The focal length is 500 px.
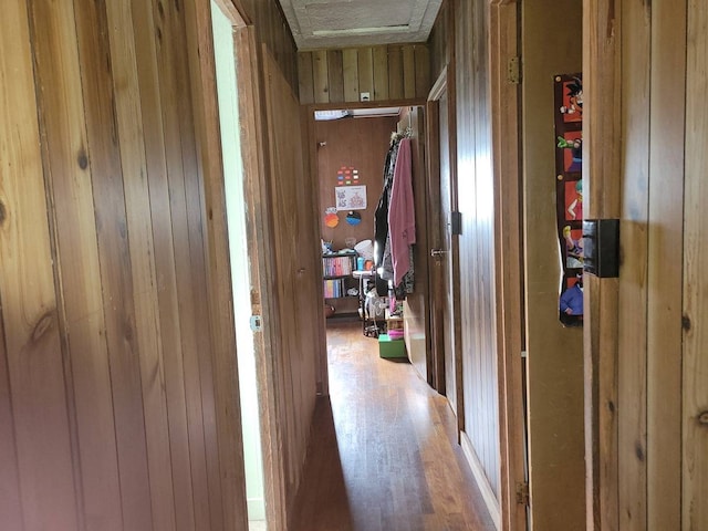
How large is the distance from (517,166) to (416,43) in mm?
2024

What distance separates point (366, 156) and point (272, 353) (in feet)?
14.7

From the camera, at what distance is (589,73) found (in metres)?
1.00

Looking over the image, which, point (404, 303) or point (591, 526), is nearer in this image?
point (591, 526)

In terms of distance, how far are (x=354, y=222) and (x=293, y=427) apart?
399 centimetres

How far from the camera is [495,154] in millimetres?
1853

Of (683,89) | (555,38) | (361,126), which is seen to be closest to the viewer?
(683,89)

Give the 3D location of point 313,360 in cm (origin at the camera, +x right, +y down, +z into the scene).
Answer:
(-28, 66, 348)

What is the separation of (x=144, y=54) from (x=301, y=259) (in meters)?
2.11

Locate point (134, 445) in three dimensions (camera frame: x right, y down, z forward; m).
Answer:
(-0.36, 0.29, 0.81)

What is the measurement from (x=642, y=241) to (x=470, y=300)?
5.37ft

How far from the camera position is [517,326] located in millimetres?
1867

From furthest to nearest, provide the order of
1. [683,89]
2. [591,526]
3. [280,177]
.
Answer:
[280,177] > [591,526] > [683,89]

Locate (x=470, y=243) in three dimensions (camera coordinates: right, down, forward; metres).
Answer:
(0.57, -0.11, 2.45)

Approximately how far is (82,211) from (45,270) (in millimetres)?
119

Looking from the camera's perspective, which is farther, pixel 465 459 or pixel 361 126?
pixel 361 126

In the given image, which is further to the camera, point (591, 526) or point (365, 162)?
point (365, 162)

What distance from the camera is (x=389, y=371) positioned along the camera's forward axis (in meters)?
4.14

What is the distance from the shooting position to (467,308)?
8.59 feet

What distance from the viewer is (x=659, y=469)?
0.85 metres

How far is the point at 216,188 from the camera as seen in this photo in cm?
137

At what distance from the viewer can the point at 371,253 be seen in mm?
5965

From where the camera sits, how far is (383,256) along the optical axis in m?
4.04
